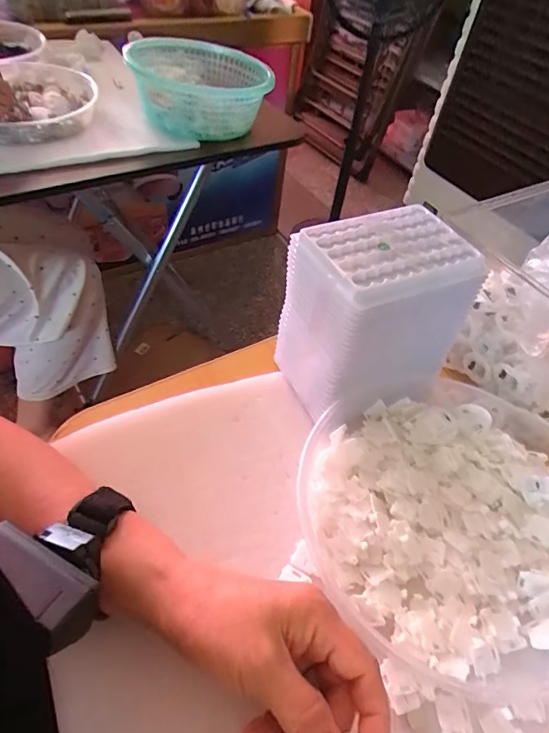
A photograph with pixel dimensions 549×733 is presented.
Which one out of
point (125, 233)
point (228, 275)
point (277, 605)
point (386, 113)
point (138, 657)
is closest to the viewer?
point (277, 605)

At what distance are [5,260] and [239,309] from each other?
898 mm

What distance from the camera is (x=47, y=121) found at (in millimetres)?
689

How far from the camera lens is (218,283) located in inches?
63.58

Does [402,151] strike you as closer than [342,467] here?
No

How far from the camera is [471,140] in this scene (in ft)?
3.946

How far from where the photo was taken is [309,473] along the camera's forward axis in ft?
1.154

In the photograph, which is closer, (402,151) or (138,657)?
(138,657)

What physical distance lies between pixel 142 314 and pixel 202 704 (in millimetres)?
1297

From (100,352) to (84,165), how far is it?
45.3 cm

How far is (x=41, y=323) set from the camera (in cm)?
86.3

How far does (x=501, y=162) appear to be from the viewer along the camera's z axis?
47.07 inches

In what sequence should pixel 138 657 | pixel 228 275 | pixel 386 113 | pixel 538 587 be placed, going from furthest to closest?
pixel 386 113 → pixel 228 275 → pixel 538 587 → pixel 138 657

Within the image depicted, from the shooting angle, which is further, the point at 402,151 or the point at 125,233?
the point at 402,151

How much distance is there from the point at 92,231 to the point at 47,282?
63.3 cm

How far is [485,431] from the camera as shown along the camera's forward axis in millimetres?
392

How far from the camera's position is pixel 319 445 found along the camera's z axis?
36.5cm

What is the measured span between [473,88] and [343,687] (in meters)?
1.323

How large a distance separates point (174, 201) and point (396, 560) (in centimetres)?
137.4

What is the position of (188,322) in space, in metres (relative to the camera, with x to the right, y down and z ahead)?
(-0.284, -0.147, 1.514)

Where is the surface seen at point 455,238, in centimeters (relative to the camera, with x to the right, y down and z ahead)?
(14.3, -10.1, 36.2)

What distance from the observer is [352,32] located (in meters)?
1.706

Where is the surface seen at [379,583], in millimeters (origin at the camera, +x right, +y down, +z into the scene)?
(72, 148, 313)
